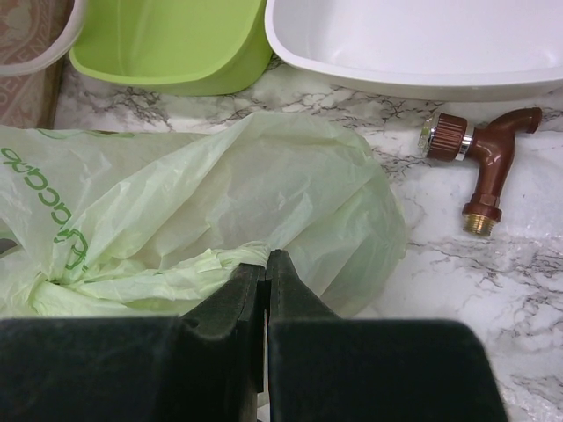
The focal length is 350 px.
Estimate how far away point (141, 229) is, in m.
0.17
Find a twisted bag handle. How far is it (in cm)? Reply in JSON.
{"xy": [159, 277], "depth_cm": 14.4}
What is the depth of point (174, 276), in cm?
14.2
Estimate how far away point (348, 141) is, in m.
0.20
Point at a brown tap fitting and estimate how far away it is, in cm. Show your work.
Pixel: (488, 162)
Edges: (420, 135), (508, 171)
Size in pixels = √((508 - 420)² + (171 - 135)²) = 95 px
True size ≈ 7.2 cm
Distance from the camera = focal length × true size / size in pixels = 350 × 7.2 / 95 = 26.5 cm
